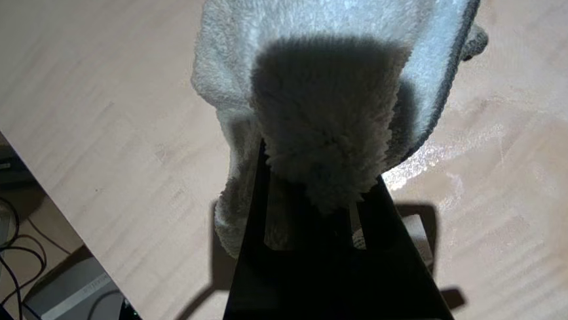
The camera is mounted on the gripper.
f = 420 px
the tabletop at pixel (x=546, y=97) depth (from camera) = 21.0 centimetres
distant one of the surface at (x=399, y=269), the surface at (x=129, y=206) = The surface at (x=129, y=206)
